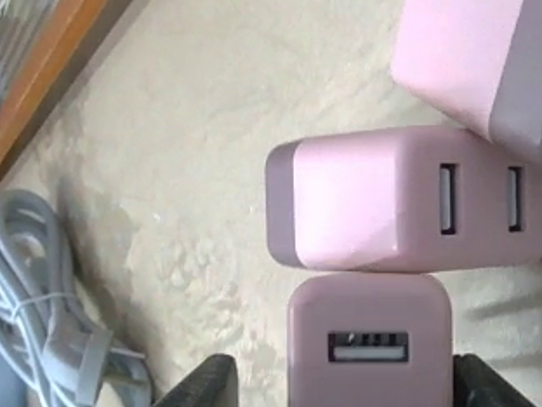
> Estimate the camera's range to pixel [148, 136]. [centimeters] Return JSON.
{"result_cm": 32.5}
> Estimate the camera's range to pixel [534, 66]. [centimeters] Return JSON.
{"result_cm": 11.7}
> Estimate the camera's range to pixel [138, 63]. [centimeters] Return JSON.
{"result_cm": 32.7}
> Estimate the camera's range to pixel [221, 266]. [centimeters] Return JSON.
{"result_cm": 27.8}
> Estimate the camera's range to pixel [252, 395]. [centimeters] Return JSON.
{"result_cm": 26.6}
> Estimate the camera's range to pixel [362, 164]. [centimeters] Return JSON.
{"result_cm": 13.4}
